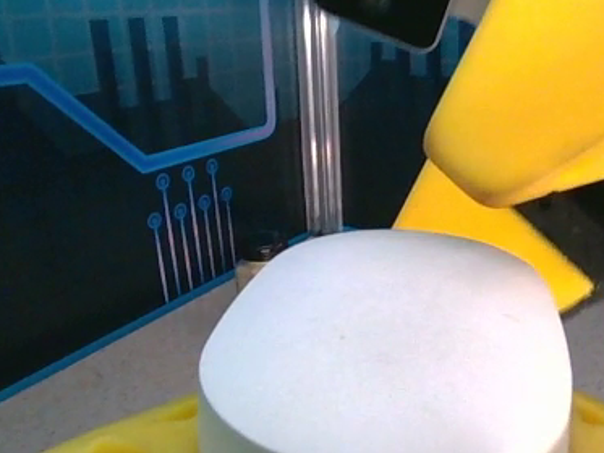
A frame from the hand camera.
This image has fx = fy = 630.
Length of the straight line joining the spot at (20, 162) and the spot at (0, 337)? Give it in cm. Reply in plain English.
Around 15.3cm.
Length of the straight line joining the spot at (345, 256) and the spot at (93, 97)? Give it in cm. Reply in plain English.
Around 58.8cm.
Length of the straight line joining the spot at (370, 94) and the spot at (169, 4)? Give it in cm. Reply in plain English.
Around 28.7cm.
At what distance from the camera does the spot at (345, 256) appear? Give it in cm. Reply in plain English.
I'd say 8.1cm.
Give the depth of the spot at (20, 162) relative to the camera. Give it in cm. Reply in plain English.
The spot at (20, 162) sits about 57.3cm away.
